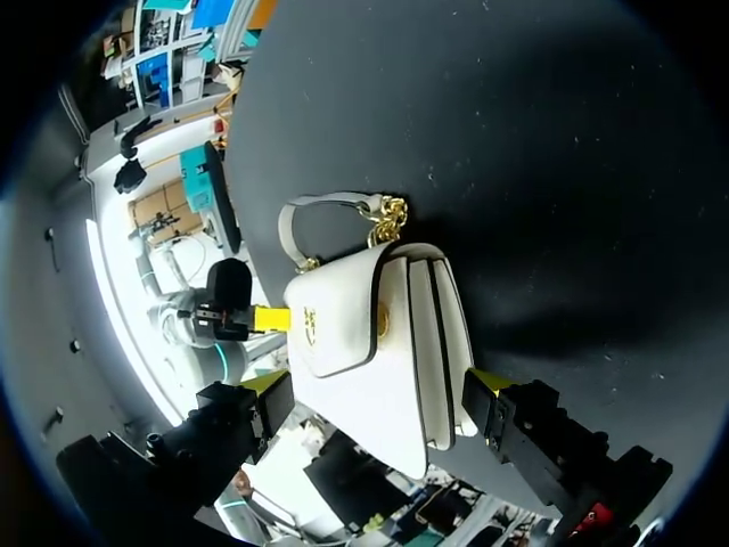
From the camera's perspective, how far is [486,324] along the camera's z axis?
0.129m

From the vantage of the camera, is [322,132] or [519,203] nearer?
[519,203]

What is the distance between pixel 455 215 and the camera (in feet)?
0.386

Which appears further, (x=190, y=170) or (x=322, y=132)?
(x=190, y=170)

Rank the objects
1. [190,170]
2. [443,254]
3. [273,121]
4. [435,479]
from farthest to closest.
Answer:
[435,479] → [190,170] → [273,121] → [443,254]

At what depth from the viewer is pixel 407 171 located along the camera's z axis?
0.420 ft

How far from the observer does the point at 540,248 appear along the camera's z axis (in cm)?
8.9

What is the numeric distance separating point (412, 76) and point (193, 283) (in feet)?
8.296

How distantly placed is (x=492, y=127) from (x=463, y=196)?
39mm

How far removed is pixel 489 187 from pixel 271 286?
0.549 metres

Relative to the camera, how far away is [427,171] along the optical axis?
0.388 ft

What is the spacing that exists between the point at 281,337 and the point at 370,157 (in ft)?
6.436

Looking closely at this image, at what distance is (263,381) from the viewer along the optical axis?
0.298 ft

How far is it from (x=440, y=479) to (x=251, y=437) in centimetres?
242.1

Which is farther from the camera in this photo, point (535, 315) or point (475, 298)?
point (475, 298)

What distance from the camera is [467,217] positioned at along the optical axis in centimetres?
11.2

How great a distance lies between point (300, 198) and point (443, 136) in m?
0.183

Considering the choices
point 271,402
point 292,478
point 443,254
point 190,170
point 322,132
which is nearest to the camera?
point 271,402

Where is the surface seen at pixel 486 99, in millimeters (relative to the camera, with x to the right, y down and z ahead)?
(48, -81, 75)

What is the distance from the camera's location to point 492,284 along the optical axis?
117 mm

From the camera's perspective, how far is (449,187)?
0.113 meters

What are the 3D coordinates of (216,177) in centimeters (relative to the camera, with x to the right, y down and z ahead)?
(-88.2, -58.3, 101.5)

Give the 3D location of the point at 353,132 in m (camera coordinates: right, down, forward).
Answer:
(-0.017, -0.105, 0.145)
